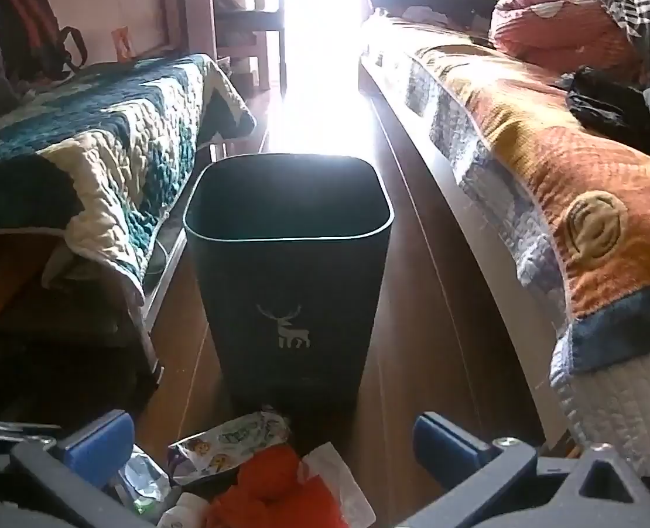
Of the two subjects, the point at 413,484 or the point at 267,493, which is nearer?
the point at 267,493

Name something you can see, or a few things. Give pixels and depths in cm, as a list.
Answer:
- cookie wrapper (226,439): 48.9 cm

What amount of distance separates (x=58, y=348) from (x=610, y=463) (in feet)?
2.392

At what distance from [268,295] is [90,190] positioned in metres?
0.218

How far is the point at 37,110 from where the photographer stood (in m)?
0.525

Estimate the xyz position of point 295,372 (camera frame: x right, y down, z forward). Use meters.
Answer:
(-0.036, 0.136, 0.535)

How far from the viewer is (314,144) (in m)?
1.276

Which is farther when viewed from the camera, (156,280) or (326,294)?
(156,280)

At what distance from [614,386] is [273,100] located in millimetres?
1609

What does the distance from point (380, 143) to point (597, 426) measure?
111.2cm

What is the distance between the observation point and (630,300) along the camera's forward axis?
26.5 cm

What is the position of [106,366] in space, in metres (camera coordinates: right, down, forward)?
(-0.335, 0.153, 0.601)

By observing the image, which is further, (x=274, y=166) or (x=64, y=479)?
(x=274, y=166)

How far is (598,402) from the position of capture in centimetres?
28.1

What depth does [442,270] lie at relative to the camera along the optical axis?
79.4 centimetres

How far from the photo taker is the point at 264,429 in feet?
1.627

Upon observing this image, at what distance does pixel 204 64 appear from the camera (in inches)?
31.44

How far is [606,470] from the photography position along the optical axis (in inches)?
2.71
